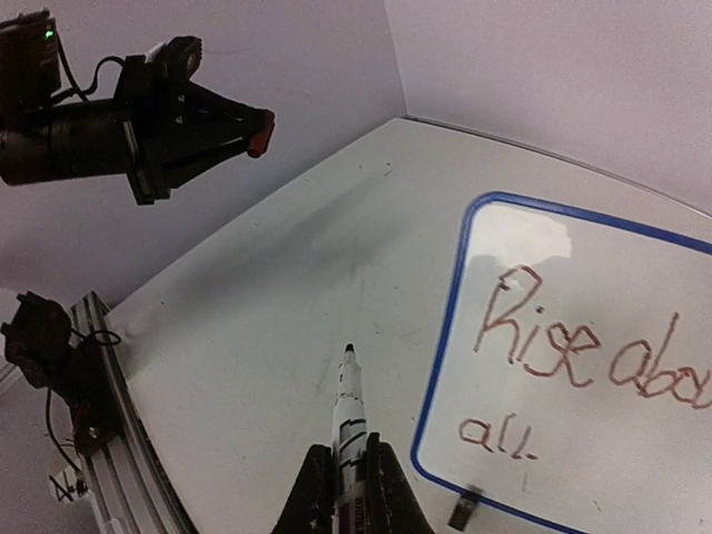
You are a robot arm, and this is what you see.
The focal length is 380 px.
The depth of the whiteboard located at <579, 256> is 18 cm.
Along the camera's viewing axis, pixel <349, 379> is 12 cm out.
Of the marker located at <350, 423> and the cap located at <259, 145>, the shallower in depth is the marker.
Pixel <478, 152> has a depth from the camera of 62 cm.
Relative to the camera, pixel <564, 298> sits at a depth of 19 cm.
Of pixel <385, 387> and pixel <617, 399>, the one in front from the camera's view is pixel <617, 399>.
